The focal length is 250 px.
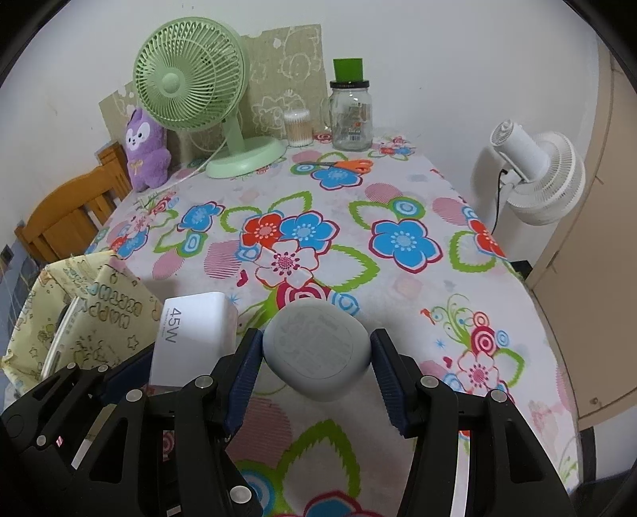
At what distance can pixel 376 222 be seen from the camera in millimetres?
281

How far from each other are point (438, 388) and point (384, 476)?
0.361ft

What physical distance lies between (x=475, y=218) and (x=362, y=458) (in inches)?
12.09

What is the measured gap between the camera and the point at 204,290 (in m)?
0.241

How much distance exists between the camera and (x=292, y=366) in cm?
10.2

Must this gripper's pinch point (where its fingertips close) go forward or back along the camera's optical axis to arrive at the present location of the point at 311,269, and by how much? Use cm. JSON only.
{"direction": "forward", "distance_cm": 11.6}

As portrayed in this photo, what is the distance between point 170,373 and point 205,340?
0.028 metres

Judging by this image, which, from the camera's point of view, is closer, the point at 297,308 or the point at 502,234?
the point at 297,308

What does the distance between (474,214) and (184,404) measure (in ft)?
1.182

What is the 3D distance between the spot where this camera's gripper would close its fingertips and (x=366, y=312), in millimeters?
88

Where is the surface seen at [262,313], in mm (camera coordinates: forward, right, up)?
(217, -48, -38)

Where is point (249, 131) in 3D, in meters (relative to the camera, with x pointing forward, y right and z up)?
(0.509, -0.161, 0.341)

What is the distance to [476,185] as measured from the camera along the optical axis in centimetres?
63.4

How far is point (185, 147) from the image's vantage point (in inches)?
20.07

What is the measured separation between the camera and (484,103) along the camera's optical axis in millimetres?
426

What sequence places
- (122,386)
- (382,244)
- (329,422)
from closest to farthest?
(122,386)
(329,422)
(382,244)

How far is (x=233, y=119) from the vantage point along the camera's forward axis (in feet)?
1.270

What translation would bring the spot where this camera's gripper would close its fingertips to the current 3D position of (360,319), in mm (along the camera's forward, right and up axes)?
(73, 36, -3)

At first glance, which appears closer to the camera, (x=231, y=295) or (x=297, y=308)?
(x=297, y=308)

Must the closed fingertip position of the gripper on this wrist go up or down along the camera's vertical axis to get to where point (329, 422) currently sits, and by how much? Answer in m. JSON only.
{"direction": "down", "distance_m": 0.070}

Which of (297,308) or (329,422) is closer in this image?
(297,308)

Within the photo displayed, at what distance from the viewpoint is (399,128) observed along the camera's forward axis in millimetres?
515

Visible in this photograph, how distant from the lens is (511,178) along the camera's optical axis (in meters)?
0.441

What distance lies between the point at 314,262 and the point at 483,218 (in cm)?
80.5

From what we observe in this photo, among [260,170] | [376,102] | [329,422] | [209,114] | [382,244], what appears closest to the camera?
[329,422]

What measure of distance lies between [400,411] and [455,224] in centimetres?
26.9

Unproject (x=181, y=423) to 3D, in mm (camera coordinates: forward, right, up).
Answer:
(53, -39, -44)
